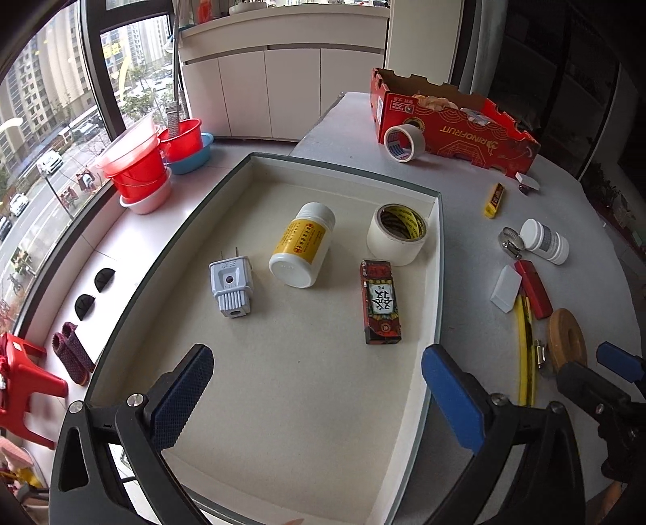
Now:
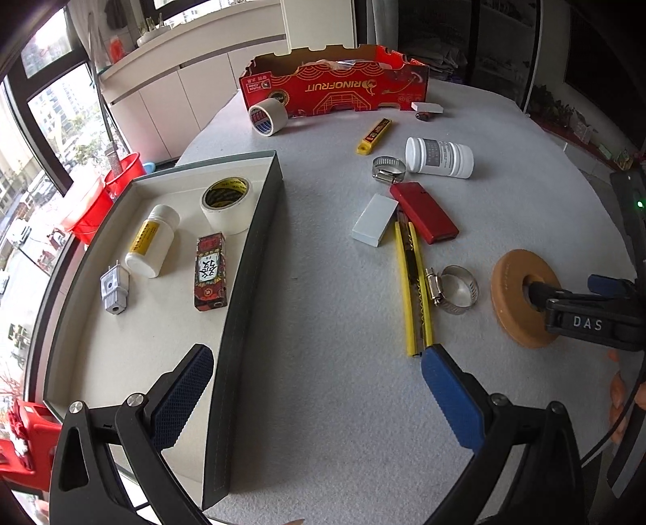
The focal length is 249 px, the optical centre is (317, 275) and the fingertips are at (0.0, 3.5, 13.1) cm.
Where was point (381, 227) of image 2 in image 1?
[513, 297]
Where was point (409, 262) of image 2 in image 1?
[527, 332]
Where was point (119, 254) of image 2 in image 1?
[227, 240]
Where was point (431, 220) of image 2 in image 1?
[541, 300]
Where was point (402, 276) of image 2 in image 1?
[522, 343]
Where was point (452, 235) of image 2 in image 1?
[549, 314]
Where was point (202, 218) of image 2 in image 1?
[356, 235]
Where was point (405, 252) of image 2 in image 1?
[525, 324]
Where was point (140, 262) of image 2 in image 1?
[300, 268]
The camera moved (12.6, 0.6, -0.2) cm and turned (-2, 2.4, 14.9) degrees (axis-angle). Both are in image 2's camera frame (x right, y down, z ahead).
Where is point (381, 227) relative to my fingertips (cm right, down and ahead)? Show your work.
In image 1: (513, 297)
Lens distortion: too large to triangulate
Depth: about 19.0 cm
Right of the camera: about 5.1 cm
Down from the camera: about -3.9 cm
From the fingertips = (right, down, depth) - fingertips = (5.1, -3.9, 19.0) - (0.0, 3.5, 13.1) = (5.1, -7.4, 5.9) cm
Would closing now pinch that exact spot? no
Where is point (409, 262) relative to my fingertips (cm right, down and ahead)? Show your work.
In image 1: (527, 332)
Lens distortion: too large to triangulate
Depth: about 17.4 cm
Right of the camera: about 6.8 cm
Down from the camera: about -1.0 cm
From the fingertips = (right, down, depth) - fingertips = (6.8, -1.0, 17.4) - (0.0, 3.5, 13.1) = (6.8, -4.5, 4.3) cm
Would closing now pinch that exact spot? no
